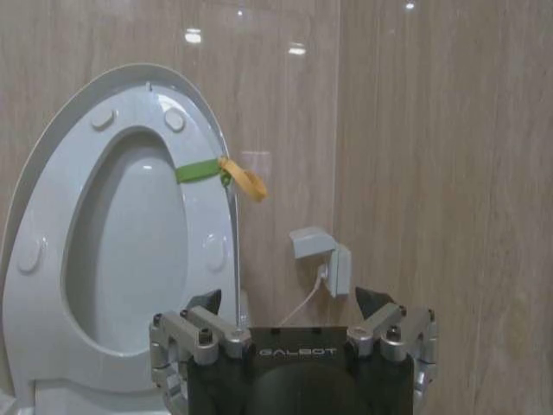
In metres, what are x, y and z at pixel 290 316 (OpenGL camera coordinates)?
(0.031, -0.220, -0.798)

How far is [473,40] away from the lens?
363 mm

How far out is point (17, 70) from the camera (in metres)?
0.734

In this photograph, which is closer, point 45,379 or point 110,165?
point 45,379

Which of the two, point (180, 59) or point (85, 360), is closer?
point (85, 360)

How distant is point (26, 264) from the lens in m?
0.429

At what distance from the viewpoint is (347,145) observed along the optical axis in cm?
79.1

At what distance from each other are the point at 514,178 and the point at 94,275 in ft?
2.089

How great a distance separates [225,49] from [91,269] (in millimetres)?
554

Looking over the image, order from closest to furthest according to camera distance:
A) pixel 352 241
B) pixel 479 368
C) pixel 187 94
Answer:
pixel 479 368 < pixel 187 94 < pixel 352 241

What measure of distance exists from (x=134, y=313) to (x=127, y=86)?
0.338 m

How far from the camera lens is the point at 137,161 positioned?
54.1cm

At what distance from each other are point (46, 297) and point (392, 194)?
0.611m

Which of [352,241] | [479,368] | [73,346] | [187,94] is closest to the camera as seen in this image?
[479,368]

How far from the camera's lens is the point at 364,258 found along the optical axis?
664 mm

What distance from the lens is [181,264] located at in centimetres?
52.9

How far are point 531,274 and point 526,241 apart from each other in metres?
0.025

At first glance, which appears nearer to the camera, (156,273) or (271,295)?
(156,273)

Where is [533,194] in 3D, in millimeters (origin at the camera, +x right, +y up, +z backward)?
(258, 14, -282)

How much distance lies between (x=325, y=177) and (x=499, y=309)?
0.546 meters

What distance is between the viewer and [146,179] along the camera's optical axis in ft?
1.774

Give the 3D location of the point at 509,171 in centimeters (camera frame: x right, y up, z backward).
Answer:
(25.5, 3.5, -30.8)

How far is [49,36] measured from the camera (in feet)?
2.438
